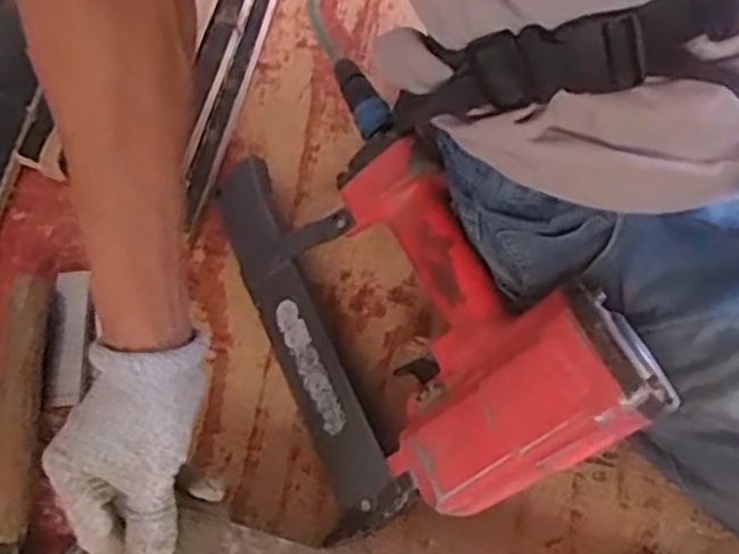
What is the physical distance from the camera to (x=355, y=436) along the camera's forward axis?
485 mm

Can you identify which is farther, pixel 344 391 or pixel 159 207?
pixel 344 391

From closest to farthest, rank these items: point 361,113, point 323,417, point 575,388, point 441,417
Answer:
point 575,388, point 441,417, point 323,417, point 361,113

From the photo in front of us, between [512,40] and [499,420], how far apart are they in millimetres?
202

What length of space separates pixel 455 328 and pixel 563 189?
0.11 m

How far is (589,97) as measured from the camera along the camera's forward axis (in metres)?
0.39

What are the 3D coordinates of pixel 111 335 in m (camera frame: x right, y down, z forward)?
(-0.137, 0.034, 0.410)

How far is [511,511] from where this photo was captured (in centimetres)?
49.6

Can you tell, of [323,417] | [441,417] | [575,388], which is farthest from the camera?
[323,417]

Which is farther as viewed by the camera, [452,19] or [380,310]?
[380,310]

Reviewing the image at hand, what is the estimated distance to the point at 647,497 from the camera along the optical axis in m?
0.49

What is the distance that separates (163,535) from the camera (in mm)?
430

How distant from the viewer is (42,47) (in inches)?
15.37

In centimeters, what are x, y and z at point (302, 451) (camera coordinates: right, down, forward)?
(-4.6, 12.7, 52.5)

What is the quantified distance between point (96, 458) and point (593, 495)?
321 mm

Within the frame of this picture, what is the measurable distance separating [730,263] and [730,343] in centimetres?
4.7

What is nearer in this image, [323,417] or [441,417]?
[441,417]

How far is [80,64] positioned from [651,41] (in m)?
0.28

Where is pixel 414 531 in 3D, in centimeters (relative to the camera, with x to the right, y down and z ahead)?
(3.2, 17.5, 49.1)

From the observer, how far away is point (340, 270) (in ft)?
1.94

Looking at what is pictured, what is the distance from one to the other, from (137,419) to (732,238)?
0.35 meters

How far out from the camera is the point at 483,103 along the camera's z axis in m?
0.42

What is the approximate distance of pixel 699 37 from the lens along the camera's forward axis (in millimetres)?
370
